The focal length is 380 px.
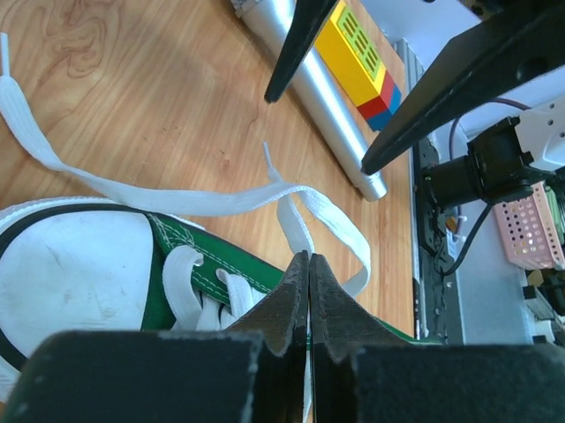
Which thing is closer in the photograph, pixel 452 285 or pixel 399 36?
pixel 452 285

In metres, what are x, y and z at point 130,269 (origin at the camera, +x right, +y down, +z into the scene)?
(-0.057, 0.022, 0.147)

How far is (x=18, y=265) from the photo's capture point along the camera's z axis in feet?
0.41

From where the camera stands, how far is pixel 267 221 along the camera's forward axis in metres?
0.27

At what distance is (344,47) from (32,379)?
413mm

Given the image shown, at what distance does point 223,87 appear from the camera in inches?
11.03

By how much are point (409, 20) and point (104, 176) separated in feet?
2.06

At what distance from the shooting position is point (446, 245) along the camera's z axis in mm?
498

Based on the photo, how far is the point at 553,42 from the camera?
110 millimetres

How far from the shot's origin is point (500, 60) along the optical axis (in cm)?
12.0

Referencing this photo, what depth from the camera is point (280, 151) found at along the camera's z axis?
30.8cm

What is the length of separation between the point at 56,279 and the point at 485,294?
0.62 m

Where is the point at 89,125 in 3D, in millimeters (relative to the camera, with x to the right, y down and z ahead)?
(-96, -43, 199)

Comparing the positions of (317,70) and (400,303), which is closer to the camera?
(317,70)

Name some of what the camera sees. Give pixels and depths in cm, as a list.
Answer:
- toe cap (65,264): 13.2 cm

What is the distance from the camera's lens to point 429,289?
1.451 feet

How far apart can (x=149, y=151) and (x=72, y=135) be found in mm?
39

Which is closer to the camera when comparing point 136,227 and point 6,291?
point 6,291
